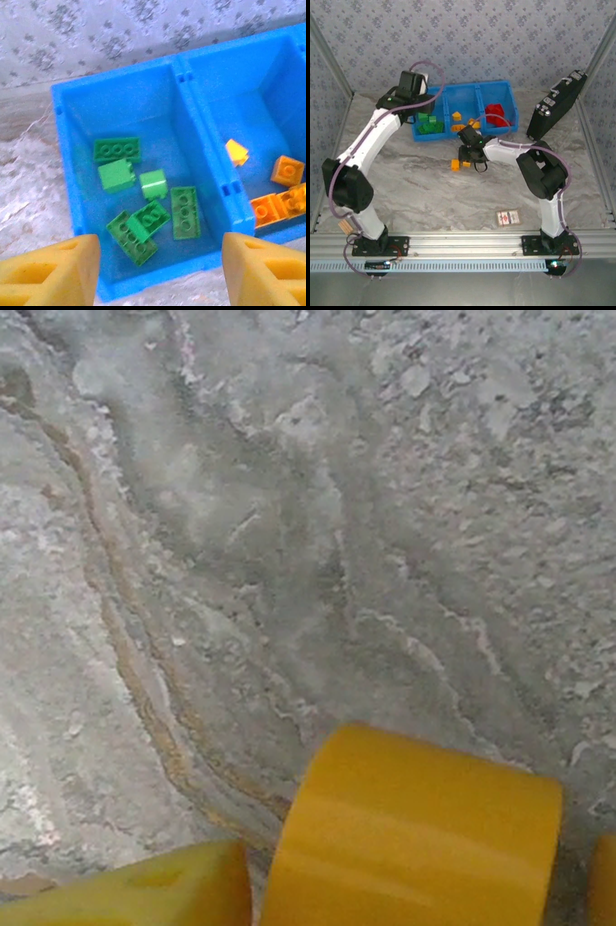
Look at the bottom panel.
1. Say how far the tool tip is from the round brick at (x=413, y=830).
20 millimetres
